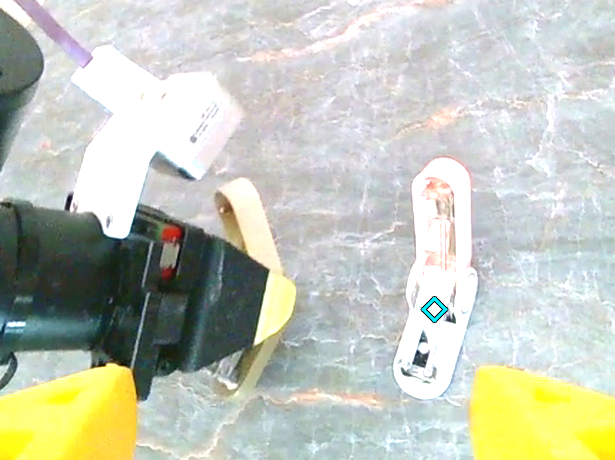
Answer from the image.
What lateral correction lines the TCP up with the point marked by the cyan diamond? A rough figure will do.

63 mm to the right, approximately.

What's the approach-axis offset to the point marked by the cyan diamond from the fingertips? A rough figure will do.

Estimated 147 mm.

